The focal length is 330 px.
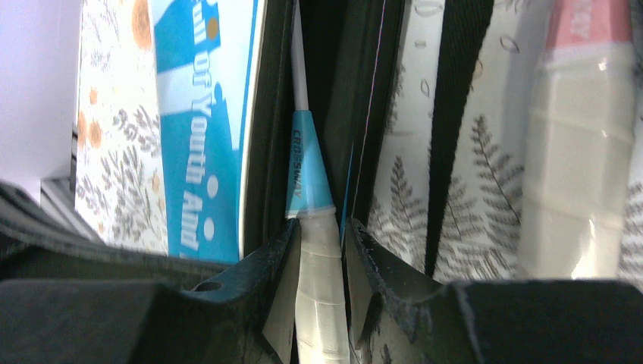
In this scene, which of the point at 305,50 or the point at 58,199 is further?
the point at 58,199

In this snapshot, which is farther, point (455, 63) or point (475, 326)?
point (455, 63)

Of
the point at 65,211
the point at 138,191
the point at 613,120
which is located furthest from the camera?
the point at 65,211

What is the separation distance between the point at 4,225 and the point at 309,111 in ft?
0.381

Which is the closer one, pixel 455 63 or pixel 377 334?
pixel 377 334

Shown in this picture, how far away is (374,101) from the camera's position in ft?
0.480

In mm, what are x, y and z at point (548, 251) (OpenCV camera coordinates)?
(68, 20, 98)

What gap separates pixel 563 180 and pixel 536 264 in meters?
0.027

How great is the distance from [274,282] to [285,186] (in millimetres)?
67

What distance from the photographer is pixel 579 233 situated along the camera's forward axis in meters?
0.093

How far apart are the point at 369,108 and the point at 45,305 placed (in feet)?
0.432

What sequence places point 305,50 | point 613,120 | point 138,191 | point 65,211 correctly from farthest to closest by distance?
1. point 65,211
2. point 138,191
3. point 305,50
4. point 613,120

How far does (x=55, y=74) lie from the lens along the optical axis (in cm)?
40.5

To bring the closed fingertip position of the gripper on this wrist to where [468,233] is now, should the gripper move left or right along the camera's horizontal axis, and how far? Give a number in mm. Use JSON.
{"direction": "right", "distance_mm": 60}

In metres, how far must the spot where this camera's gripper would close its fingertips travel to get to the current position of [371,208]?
0.026

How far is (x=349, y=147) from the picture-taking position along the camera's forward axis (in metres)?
0.145

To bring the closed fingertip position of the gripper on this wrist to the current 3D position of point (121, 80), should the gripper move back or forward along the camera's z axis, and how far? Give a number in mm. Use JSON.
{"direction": "forward", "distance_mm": 137}

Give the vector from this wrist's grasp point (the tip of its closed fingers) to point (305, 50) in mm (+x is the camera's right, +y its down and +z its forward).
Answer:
(-8, -81, 2)

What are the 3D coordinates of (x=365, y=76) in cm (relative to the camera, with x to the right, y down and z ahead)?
(1.7, -4.7, 14.1)

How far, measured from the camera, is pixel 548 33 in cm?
9.7

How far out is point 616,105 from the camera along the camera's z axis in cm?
8.7

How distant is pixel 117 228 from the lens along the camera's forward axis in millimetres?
321

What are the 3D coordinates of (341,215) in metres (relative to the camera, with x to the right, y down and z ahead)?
(0.008, 0.013, 0.148)

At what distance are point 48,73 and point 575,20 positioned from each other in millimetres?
522

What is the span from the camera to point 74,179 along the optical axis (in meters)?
0.420

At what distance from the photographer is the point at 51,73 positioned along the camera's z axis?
15.82 inches

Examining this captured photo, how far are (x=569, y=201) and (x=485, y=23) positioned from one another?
0.073 meters
